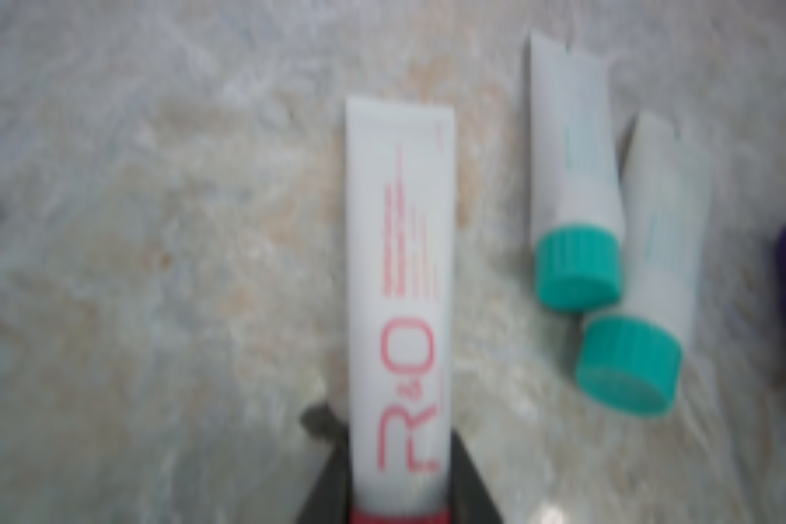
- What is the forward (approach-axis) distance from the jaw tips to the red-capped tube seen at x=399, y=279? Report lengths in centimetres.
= 1.5
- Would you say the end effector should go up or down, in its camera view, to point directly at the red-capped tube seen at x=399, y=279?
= up
